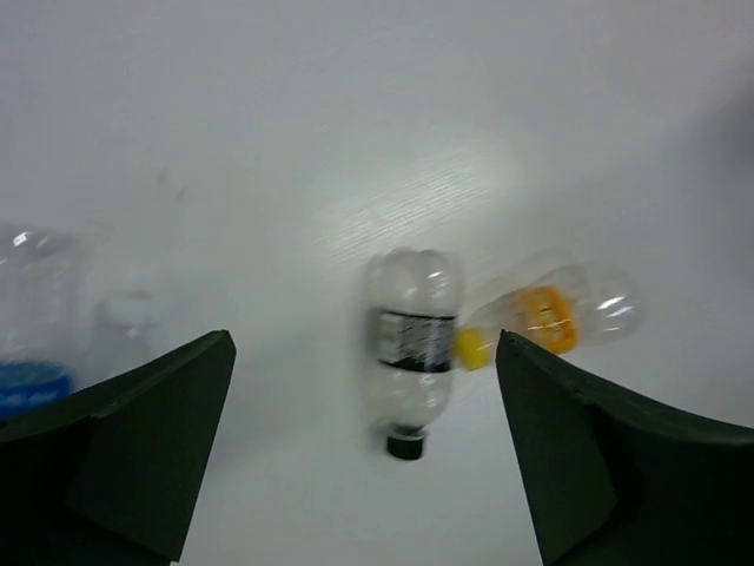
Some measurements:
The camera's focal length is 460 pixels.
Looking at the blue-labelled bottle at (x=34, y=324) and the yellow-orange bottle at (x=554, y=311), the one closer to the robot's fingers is the yellow-orange bottle.
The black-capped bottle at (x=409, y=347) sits 176 mm from the gripper's fingertips.
